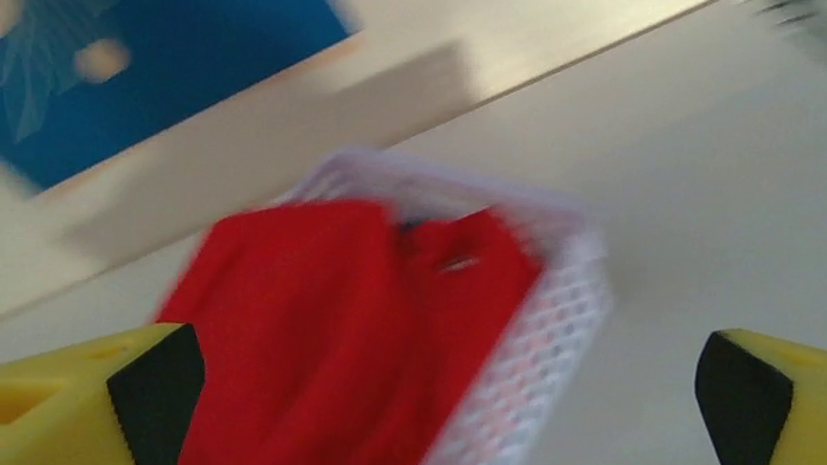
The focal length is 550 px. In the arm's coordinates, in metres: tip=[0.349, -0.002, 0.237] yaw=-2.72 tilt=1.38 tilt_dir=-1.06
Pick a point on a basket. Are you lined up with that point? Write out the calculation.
Basket: pixel (482, 446)
Where the gripper would land if lowered straight down: below the picture
Offset right in the picture ~ -0.067 m
Offset up in the picture ~ 0.067 m
Picture right, in the arm's axes = (cos(yaw), sin(yaw)) = (cos(-2.72), sin(-2.72)) = (-0.912, -0.409)
Picture up, in the arm's axes = (-sin(yaw), cos(yaw)) = (0.409, -0.912)
Move = offset right * picture right + offset up * picture up = -0.067 * (-0.912, -0.409) + 0.067 * (0.409, -0.912) = (0.089, -0.034) m
Target = tip + move = (0.349, -0.002) + (0.089, -0.034) = (0.438, -0.036) m
Distance to move = sqrt(0.089**2 + (-0.034)**2) = 0.095 m
Lined up (within 0.02 m)? 0.095 >= 0.02, so no
